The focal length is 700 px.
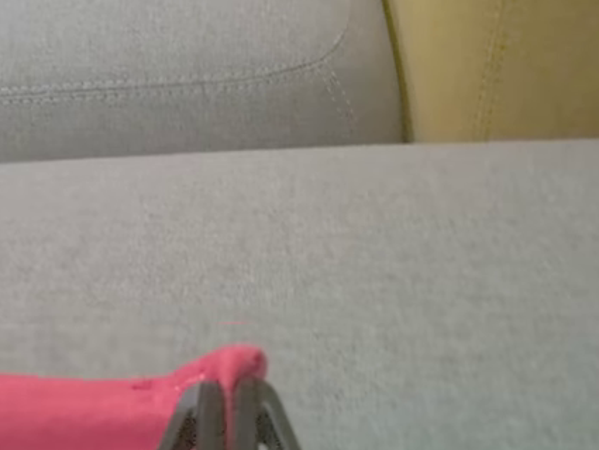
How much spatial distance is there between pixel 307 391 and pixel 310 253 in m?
0.062

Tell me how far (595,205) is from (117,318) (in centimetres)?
16.9

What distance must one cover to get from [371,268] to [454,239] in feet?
0.108

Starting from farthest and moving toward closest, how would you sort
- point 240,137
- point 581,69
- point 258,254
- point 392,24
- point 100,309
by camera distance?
point 392,24
point 240,137
point 581,69
point 258,254
point 100,309

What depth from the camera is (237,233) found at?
0.245 m

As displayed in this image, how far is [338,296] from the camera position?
213mm

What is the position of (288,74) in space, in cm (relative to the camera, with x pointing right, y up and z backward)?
(-0.8, 9.1, -44.8)

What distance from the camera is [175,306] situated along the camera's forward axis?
8.28 inches

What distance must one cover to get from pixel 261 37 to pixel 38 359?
1.019 feet

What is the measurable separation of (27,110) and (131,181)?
186 millimetres

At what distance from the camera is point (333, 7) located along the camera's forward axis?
19.52 inches

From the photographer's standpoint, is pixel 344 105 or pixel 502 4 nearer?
pixel 502 4

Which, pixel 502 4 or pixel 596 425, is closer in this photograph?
pixel 596 425

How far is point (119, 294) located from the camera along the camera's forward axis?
0.216 metres

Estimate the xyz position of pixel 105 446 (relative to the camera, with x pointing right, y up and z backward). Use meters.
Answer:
(-0.048, -0.054, -0.162)

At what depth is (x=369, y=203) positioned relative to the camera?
26.1 cm

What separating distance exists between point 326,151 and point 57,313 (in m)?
0.143

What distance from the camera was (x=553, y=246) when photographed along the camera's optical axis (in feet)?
0.772

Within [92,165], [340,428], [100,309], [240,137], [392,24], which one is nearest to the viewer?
[340,428]

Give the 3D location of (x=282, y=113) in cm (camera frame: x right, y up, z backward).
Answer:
(-1.2, 6.7, -44.7)

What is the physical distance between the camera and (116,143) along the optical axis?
438mm

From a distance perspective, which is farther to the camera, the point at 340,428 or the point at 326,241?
the point at 326,241

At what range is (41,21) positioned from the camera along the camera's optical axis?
1.519ft
